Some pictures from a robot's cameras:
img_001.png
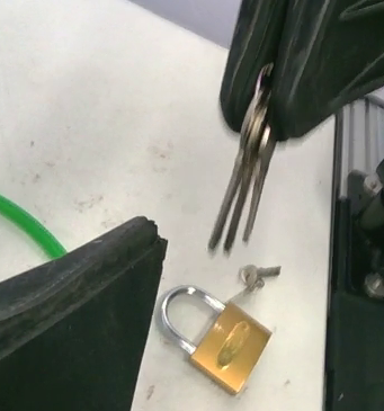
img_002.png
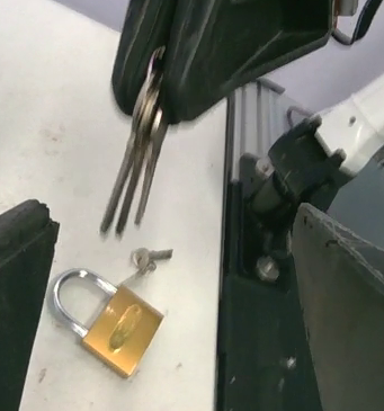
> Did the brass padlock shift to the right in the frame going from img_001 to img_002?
no
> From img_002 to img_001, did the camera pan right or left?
left
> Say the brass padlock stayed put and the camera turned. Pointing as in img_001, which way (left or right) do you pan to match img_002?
right
